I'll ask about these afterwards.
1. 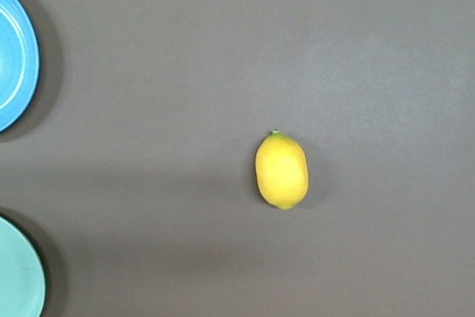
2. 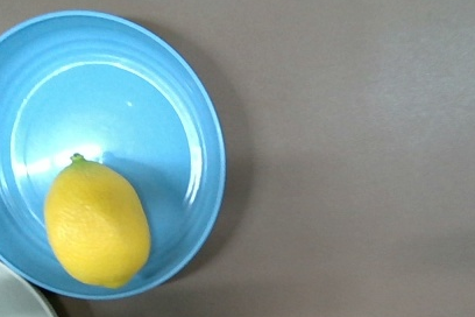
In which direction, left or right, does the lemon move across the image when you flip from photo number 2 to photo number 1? Right
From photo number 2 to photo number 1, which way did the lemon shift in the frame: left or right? Right
